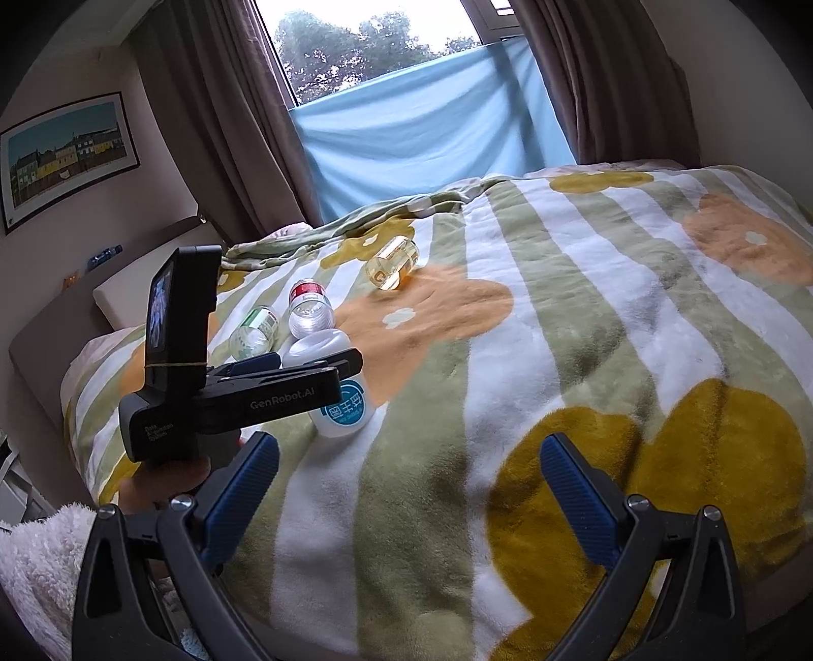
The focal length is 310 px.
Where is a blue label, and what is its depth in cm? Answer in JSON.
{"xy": [345, 414], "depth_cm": 23.6}
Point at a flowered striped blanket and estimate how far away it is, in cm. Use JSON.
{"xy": [636, 313], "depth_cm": 21.7}
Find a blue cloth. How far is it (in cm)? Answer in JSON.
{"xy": [472, 113], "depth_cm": 97.2}
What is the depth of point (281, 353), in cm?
40.1
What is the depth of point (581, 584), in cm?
10.2
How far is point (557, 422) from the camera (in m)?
0.174
